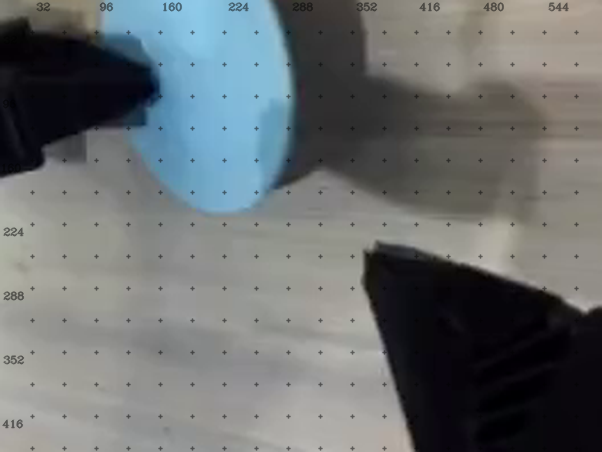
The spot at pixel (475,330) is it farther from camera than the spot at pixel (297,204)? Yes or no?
No
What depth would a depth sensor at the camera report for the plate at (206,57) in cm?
The depth is 30.1 centimetres.
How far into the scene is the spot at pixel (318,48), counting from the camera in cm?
The depth is 31.6 centimetres.
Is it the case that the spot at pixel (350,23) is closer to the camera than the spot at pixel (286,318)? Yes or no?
Yes
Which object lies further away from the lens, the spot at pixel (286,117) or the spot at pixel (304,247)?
That's the spot at pixel (304,247).
